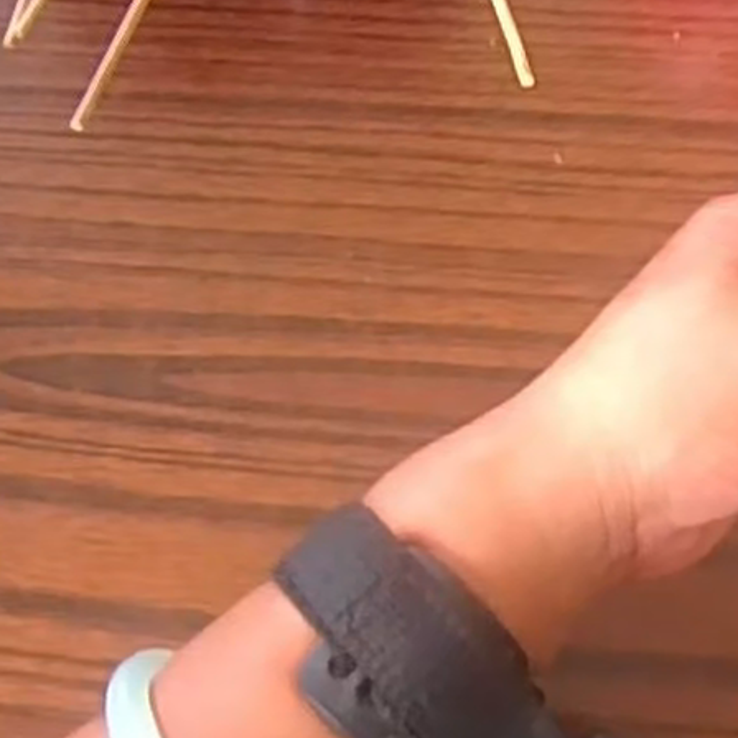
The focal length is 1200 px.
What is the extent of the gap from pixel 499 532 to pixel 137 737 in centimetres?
7.9

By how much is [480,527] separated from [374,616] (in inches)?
1.07

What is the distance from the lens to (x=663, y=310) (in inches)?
10.09

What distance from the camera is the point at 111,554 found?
29.9 cm

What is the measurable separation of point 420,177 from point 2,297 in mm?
117

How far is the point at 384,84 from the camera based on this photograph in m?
0.332

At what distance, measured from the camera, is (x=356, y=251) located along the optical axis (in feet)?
1.048

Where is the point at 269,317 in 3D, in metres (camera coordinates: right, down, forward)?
(-0.026, -0.014, 0.313)

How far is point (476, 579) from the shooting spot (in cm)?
24.4

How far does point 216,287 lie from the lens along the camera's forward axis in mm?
316

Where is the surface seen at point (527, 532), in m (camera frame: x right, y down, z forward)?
(0.031, 0.031, 0.245)

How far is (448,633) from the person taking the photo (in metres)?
0.237

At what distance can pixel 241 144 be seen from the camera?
326 millimetres

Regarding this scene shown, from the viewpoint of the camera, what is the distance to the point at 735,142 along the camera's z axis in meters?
0.332

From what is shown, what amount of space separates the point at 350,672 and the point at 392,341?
0.333 ft

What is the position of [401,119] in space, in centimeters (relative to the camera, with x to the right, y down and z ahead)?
(0.9, -7.0, 32.9)
